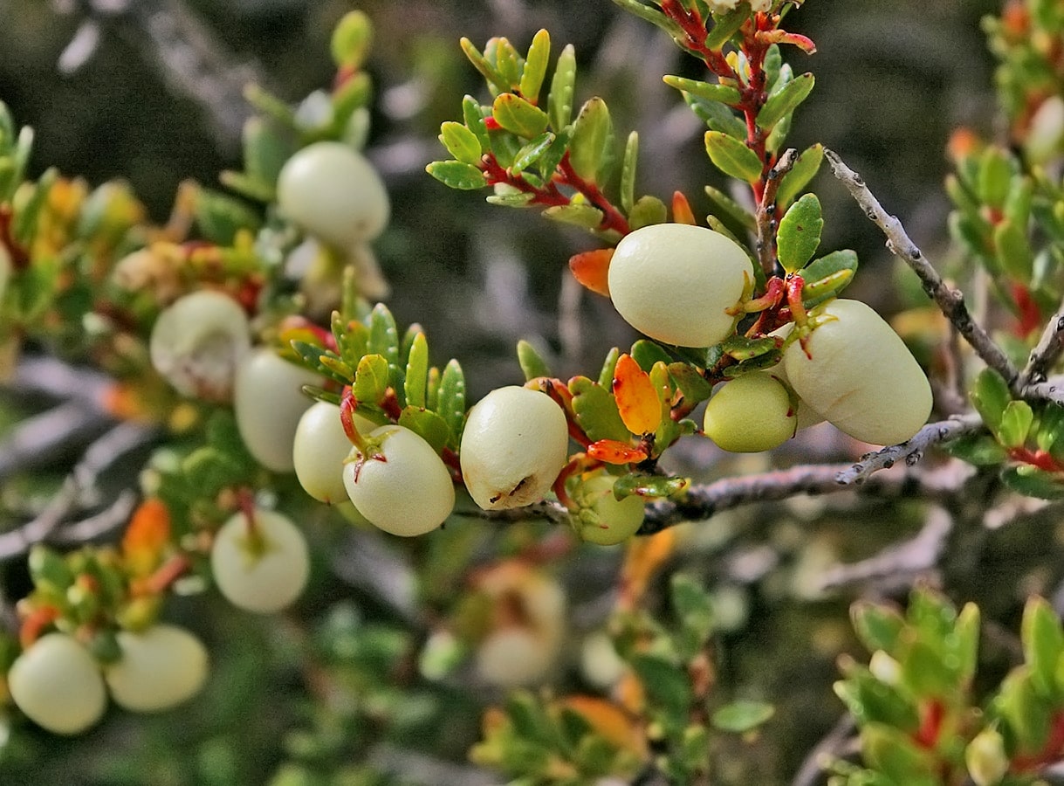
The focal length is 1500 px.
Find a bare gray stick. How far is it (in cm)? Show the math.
Position in the image: (926, 272)
Edge pixels: (826, 149), (1017, 392)
Span in pixels = sqrt((1017 - 826)^2 + (392 - 149)^2) = 309 px
Physical span ≈ 2.2 cm
Depth = focal length * physical span / span in pixels = 1500 * 2.2 / 309 = 10.7 cm
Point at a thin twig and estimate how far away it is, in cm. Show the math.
Position in the image: (780, 490)
Edge pixels: (648, 507), (950, 490)
Span in pixels = sqrt((950 - 648)^2 + (507 - 490)^2) = 302 px
Physical span ≈ 2.5 cm
Depth = focal length * physical span / span in pixels = 1500 * 2.5 / 302 = 12.4 cm
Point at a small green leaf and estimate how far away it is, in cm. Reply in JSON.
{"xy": [452, 399], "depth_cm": 11.0}
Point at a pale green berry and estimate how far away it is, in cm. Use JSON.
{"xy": [860, 375], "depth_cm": 9.9}
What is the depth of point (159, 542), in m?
0.138
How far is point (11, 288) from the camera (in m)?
0.138
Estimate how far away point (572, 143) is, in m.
0.112
